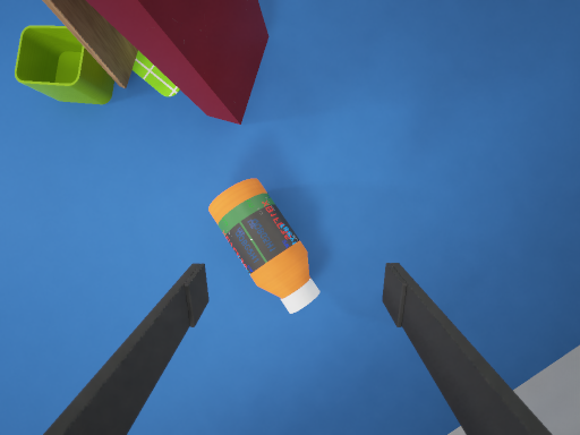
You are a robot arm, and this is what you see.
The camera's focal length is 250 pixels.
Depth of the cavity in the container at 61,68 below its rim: 3.3 centimetres
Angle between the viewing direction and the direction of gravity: 9°
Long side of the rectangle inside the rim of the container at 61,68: 6.8 centimetres
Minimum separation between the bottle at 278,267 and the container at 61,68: 17.5 centimetres
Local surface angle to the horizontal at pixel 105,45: 64°
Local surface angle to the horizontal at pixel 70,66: 0°
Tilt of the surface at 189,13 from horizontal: 90°
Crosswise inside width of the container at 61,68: 5.2 centimetres
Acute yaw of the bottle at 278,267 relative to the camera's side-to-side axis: 55°
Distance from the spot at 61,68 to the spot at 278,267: 32.3 centimetres
